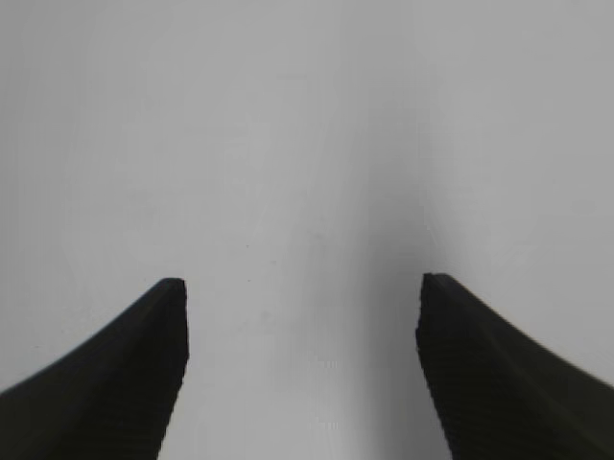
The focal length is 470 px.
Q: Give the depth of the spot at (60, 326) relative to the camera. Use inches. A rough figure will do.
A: ~15 inches
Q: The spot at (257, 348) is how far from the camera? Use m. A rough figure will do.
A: ~0.35 metres
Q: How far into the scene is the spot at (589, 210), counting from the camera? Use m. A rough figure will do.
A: ~0.36 metres
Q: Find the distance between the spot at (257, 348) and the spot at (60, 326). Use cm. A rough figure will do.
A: ~16 centimetres
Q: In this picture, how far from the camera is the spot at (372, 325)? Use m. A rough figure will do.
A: ~0.35 metres
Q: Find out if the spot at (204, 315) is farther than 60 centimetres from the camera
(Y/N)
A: N
